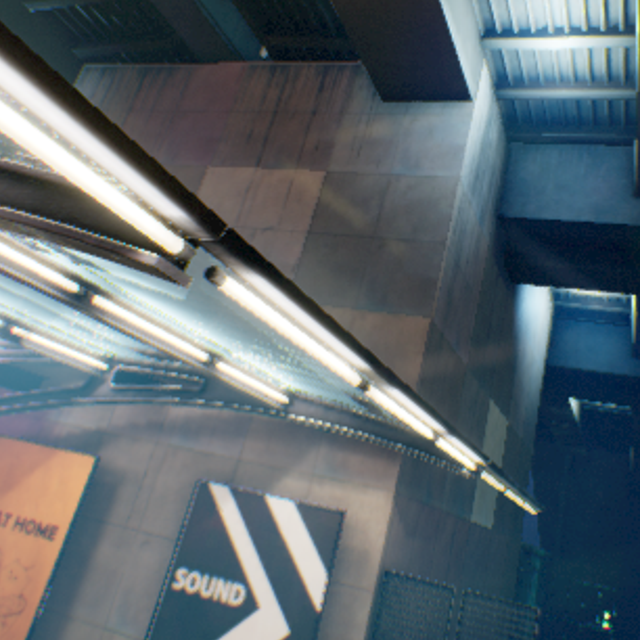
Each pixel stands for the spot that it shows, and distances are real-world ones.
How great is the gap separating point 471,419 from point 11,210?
531 inches

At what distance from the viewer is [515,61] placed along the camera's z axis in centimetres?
1407

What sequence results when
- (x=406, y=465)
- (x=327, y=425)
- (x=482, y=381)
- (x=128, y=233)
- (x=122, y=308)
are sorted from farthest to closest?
(x=482, y=381)
(x=406, y=465)
(x=327, y=425)
(x=122, y=308)
(x=128, y=233)

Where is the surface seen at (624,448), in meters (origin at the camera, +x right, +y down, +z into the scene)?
(25.31, 10.51, 53.99)

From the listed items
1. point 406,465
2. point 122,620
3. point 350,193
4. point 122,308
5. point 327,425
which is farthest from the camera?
point 350,193

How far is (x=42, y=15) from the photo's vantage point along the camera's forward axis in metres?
17.4

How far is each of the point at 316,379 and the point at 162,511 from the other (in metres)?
3.54

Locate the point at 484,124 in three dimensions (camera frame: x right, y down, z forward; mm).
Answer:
(3706, -4400, 14196)

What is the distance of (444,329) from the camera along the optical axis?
13.1 metres

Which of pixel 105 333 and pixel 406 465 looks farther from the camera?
pixel 105 333

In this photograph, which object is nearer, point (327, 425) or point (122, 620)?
point (327, 425)

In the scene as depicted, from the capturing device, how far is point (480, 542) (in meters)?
18.1

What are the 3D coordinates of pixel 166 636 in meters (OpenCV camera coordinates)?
(-2.16, 4.65, 11.37)

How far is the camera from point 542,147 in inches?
647

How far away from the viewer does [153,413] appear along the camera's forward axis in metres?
13.9

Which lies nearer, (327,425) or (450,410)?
(327,425)

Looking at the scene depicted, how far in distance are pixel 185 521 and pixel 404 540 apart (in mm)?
3705

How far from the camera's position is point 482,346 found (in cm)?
1613

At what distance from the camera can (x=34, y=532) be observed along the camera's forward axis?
1299 cm

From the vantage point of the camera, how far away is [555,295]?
26.9 metres

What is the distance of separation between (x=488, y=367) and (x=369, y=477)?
6.43 m

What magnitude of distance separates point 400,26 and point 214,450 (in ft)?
28.1

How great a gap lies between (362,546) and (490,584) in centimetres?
1032
